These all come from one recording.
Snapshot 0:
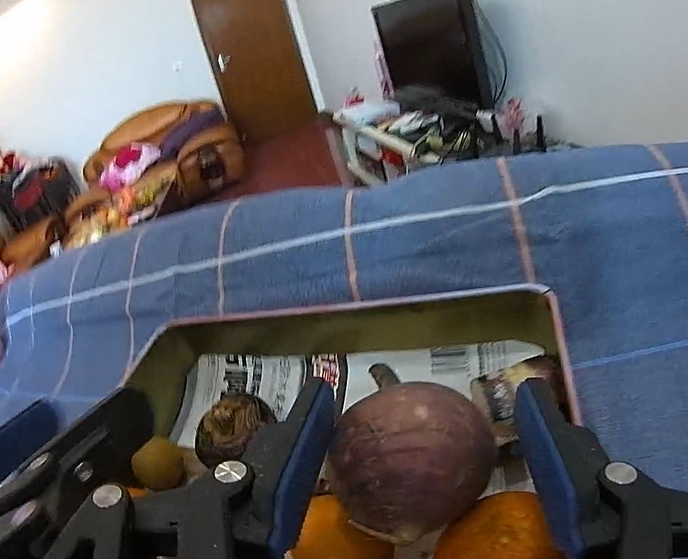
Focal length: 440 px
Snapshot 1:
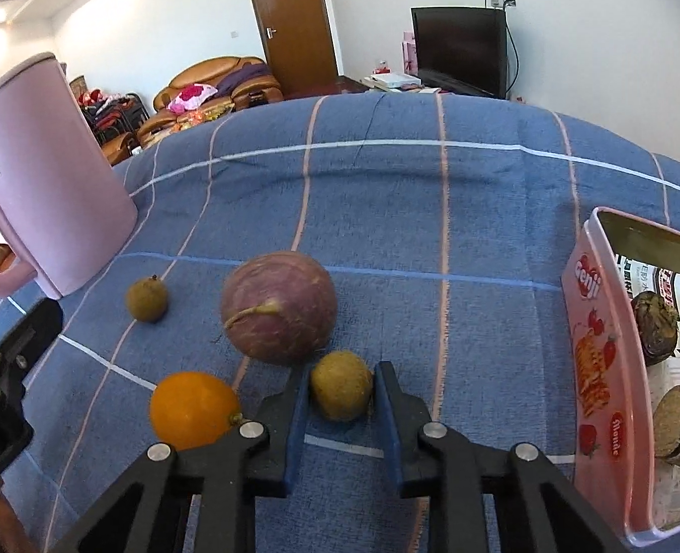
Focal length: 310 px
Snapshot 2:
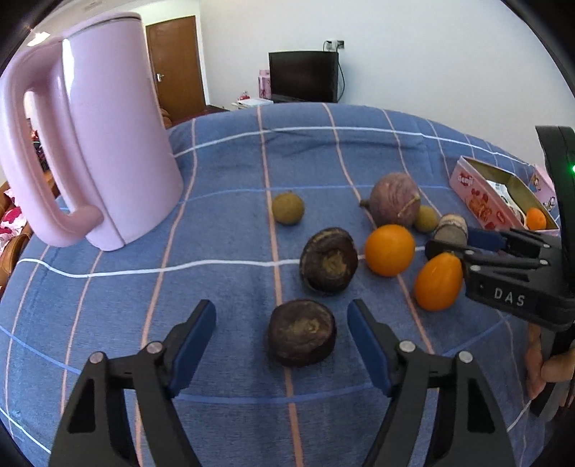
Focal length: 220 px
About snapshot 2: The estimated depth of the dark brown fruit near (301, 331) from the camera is 10.3 cm.
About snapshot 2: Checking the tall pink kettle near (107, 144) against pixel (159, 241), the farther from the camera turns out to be pixel (159, 241).
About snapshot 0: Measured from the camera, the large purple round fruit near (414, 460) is 10.2 cm away.
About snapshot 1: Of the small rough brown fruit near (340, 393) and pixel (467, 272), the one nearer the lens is the small rough brown fruit near (340, 393).
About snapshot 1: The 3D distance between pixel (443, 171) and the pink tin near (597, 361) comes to 13.6 cm.
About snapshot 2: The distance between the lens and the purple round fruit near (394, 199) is 15.2 cm.
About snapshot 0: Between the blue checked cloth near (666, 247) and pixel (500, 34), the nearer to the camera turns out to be the blue checked cloth near (666, 247).
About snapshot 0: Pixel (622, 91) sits 88.6 cm from the camera.
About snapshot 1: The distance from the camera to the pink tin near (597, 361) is 9.0 cm.
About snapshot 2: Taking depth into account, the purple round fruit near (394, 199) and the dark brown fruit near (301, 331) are 12.1 cm apart.
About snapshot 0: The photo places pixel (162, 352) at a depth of 22.5 cm.
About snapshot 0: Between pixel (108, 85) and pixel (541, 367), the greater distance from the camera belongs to pixel (108, 85).
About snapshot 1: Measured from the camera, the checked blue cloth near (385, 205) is 18.7 cm away.
